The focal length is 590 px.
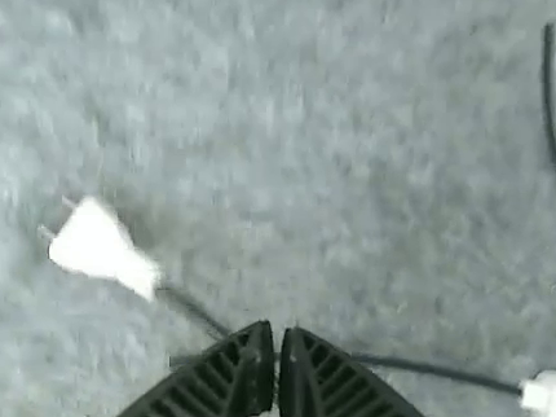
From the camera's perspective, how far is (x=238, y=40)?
0.218m

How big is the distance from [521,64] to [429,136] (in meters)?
0.045

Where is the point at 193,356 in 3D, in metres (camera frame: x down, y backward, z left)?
(0.053, -0.207, 0.030)

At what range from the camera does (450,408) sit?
206 mm

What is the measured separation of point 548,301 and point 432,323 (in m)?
0.044

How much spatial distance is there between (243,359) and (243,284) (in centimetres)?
9.4

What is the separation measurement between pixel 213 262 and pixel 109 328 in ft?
0.141

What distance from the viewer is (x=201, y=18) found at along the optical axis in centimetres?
21.9

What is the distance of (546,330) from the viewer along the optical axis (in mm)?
209

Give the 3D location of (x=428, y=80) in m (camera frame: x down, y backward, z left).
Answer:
(-0.047, -0.217, -0.055)

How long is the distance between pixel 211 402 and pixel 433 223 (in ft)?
0.432

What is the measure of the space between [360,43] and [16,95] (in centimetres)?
12.4

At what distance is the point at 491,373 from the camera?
208mm

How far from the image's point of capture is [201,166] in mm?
213

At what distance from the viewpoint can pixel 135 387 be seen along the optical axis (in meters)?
0.206

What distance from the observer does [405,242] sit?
0.211m

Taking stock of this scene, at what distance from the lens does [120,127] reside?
8.45 inches

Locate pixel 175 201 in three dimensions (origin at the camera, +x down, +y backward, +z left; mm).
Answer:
(-2, -212, 37)
